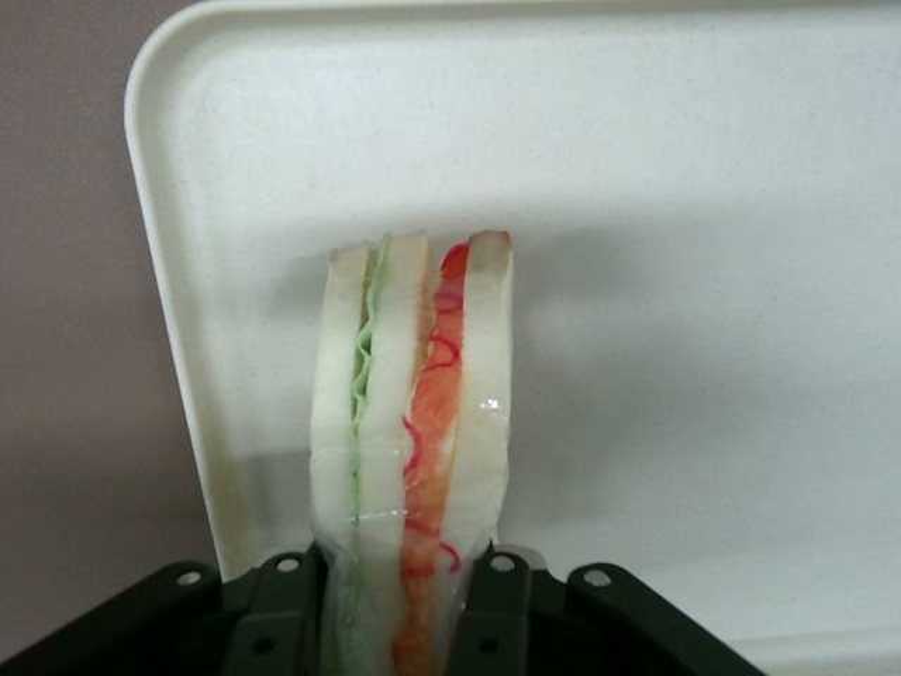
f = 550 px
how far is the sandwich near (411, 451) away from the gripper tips about 5.2 cm
